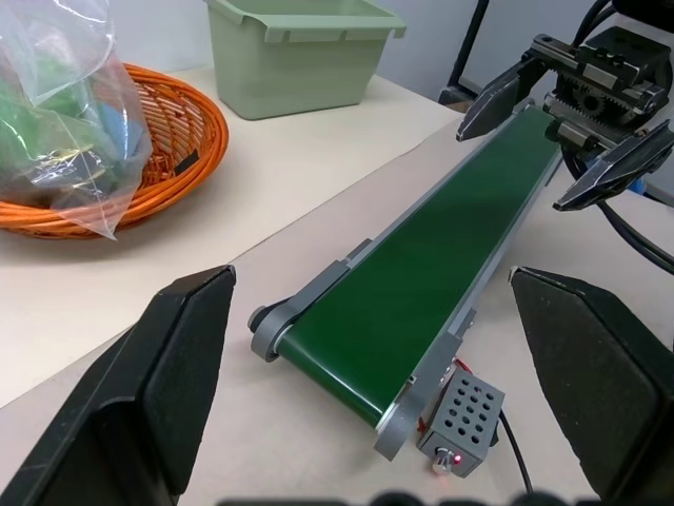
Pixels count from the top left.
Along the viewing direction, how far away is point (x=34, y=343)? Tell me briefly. Somewhere near 0.268m.
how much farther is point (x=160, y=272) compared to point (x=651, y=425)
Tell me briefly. Just about 0.270m.
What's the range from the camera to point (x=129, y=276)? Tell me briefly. The camera is 0.320m from point (x=129, y=276).
